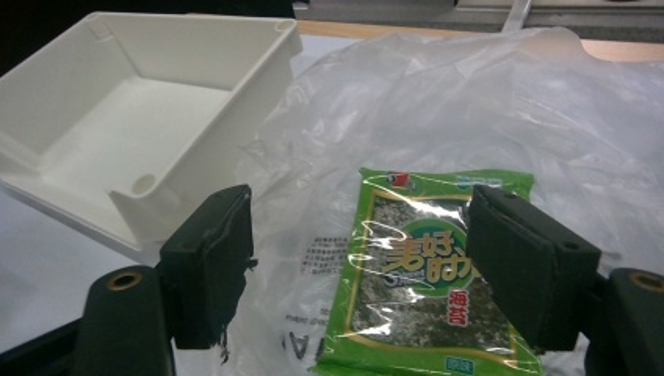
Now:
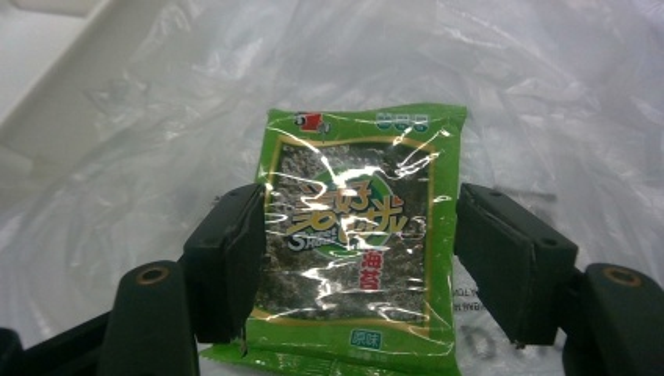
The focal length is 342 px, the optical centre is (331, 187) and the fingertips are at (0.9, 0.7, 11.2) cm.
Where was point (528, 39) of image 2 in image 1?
[586, 123]
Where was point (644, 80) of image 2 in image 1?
out of view
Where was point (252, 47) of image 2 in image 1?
[349, 118]
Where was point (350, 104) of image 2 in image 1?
[426, 166]
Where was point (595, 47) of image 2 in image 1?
[648, 132]
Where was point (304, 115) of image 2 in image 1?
[394, 174]
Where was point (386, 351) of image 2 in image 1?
out of view
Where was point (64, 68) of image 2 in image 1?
[215, 128]
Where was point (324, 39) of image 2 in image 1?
[416, 115]
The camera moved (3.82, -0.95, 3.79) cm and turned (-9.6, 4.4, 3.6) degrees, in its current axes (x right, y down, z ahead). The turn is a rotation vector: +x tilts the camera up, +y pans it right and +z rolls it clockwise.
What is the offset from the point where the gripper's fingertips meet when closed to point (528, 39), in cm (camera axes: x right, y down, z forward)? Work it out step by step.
In image 1: (586, 123)
Lens distortion: small, but the point shifts too little to triangulate reliably
Depth by eye ≈ 17.1 cm
Right of the camera ≈ 10.0 cm
Down from the camera ≈ -7.5 cm
Offset = (right, down, depth) - fingertips = (10.0, -7.5, 17.1) - (0.9, 0.7, 11.2) = (9.1, -8.2, 5.9) cm
Between the fingers? no
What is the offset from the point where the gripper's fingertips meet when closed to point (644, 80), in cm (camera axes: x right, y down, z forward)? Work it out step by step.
In image 1: out of view, so can't triangulate
Depth by eye ≈ 16.1 cm
Right of the camera ≈ 14.9 cm
Down from the camera ≈ -5.1 cm
Offset = (right, down, depth) - fingertips = (14.9, -5.1, 16.1) - (0.9, 0.7, 11.2) = (14.0, -5.8, 4.9) cm
Between the fingers? no
